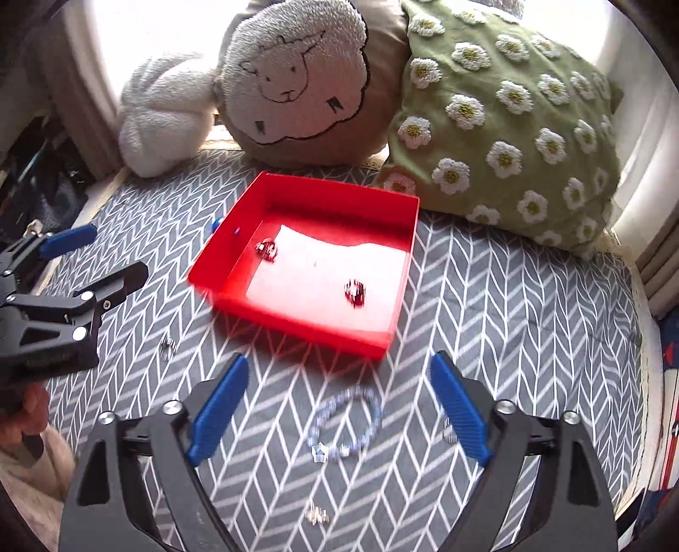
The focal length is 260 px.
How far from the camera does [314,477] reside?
0.606 ft

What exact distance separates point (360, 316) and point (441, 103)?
271mm

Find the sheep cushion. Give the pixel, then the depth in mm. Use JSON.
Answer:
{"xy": [297, 81], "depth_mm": 274}

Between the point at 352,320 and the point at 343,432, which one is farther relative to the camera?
the point at 352,320

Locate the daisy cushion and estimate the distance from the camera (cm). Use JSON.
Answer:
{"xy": [509, 119], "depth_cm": 21.5}

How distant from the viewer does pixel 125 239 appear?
352 mm

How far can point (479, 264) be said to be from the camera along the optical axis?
11.31 inches

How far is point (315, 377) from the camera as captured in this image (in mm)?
235

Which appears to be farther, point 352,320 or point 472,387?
point 352,320

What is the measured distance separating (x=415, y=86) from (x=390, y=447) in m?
0.405

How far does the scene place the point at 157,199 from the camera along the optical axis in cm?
40.0

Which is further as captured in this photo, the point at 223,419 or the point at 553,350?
the point at 553,350

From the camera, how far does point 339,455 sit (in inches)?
7.60

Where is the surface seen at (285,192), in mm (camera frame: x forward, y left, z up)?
(329, 69, 119)

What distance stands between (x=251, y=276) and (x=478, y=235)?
29.5cm

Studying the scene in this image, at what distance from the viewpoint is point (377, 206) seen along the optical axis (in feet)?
1.007

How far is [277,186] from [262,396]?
0.256 m

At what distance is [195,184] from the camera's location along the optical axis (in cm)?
41.1

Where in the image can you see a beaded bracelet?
(346, 425)

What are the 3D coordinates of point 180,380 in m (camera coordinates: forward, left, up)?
(0.232, 0.170, -0.106)
